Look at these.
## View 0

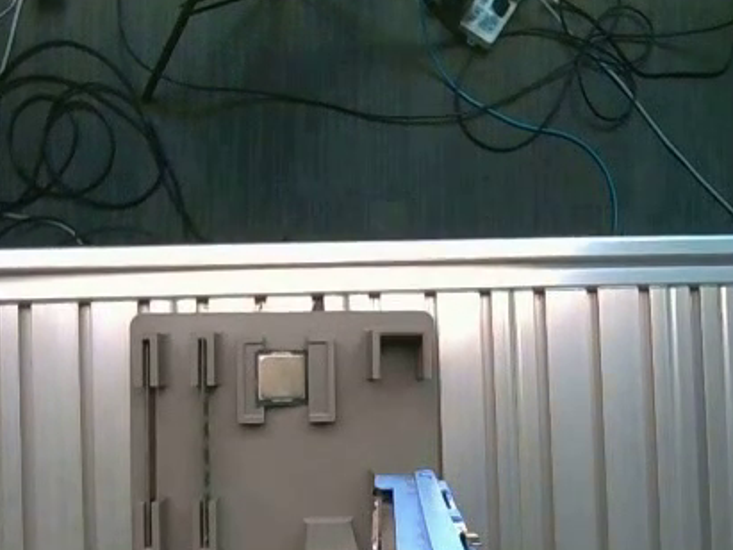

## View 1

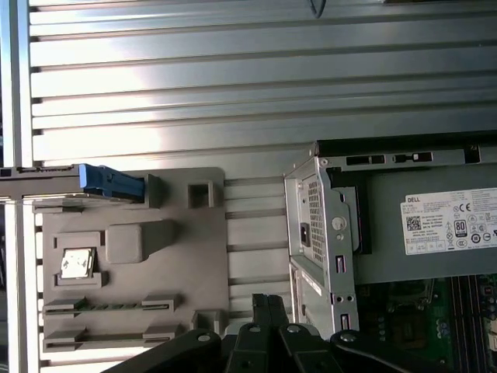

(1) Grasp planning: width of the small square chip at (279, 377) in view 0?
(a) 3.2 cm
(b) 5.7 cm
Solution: (a) 3.2 cm
